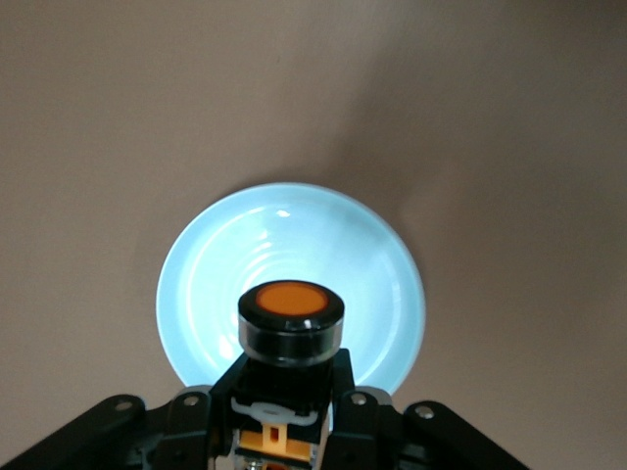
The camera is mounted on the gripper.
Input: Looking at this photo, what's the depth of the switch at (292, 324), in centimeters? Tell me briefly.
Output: Maybe 12 centimetres.
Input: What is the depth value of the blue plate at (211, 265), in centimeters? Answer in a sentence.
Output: The camera is 27 centimetres from the blue plate at (211, 265).
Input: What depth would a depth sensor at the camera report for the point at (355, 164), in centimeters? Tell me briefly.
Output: Depth: 26 centimetres.
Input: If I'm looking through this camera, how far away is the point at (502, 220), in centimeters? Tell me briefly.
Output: 26 centimetres.
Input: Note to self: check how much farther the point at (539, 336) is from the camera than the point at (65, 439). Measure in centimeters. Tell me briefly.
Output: 18 centimetres, approximately.
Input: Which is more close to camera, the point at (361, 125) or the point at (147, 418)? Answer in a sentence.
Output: The point at (147, 418) is nearer the lens.
